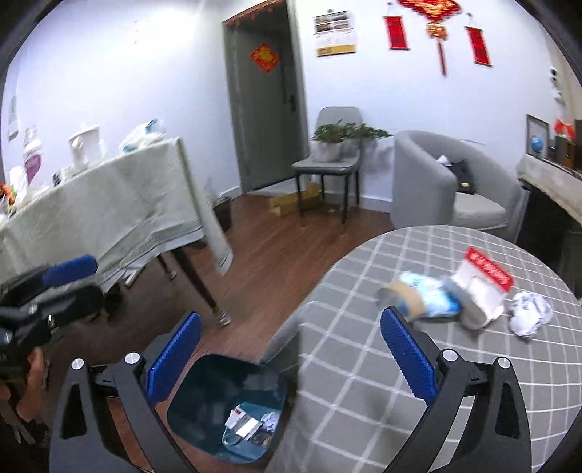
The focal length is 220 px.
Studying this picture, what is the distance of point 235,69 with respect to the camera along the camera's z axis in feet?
5.721

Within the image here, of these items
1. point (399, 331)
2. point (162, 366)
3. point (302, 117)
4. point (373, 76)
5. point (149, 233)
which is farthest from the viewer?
point (302, 117)

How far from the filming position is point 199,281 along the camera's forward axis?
2.475 feet

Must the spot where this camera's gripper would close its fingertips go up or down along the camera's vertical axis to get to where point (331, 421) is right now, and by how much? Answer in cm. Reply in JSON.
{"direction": "down", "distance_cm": 9.5}

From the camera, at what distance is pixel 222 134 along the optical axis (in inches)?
78.00

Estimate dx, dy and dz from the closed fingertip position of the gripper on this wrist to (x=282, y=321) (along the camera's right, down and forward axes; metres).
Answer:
(-0.032, 0.271, 0.738)

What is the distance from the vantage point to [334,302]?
0.787 feet

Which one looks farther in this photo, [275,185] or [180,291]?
[275,185]

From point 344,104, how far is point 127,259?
1670mm

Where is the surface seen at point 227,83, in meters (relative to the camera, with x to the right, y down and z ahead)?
(-0.648, -1.672, 1.798)

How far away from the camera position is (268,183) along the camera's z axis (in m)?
2.579

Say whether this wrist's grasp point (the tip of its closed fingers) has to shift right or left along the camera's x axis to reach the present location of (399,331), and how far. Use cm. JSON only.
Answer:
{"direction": "right", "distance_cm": 4.8}

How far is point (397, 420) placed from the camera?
4.57 inches

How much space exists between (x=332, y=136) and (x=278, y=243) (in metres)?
0.741

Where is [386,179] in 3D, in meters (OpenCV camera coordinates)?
(0.730, -0.496, 1.534)

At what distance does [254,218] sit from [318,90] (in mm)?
1175

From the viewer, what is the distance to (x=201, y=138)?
1793mm

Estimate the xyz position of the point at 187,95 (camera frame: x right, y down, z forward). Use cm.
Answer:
(-91.4, -133.7, 150.2)

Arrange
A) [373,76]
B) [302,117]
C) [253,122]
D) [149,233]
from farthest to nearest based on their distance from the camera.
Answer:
[253,122] > [302,117] > [373,76] > [149,233]

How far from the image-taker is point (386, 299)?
0.227 m

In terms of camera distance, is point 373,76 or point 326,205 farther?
point 326,205

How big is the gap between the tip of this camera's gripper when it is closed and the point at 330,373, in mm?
87

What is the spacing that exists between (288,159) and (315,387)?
9.096ft

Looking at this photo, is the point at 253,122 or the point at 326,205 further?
the point at 253,122

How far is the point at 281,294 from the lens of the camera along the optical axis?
1006 millimetres

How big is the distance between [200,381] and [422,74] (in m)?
1.932

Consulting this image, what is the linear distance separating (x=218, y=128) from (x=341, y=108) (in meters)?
1.213
